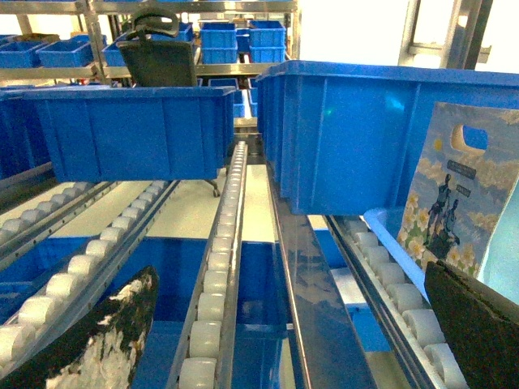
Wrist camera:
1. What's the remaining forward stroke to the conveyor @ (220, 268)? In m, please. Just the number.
0.185
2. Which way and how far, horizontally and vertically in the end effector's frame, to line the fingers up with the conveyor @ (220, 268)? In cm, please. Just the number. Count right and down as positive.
(-5.8, 16.4)
